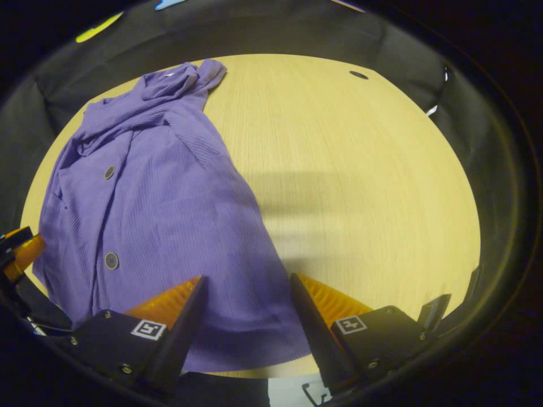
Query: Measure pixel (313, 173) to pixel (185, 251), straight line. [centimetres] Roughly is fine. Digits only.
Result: 14
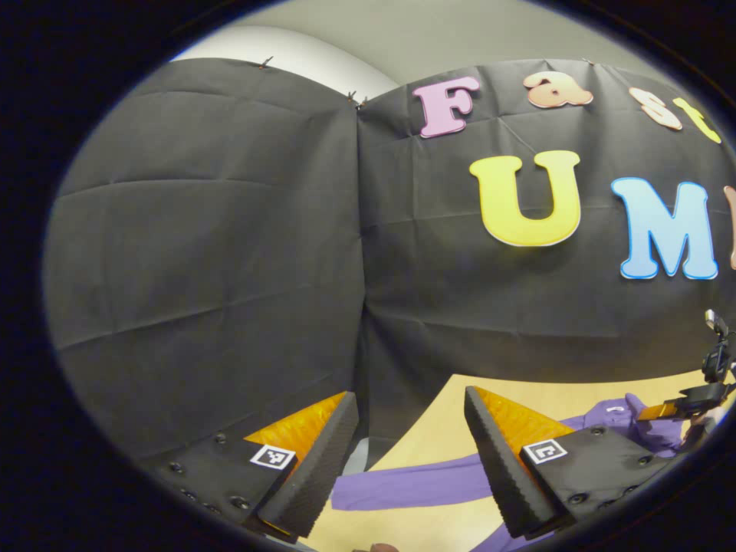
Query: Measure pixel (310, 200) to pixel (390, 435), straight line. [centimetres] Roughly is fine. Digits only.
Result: 144
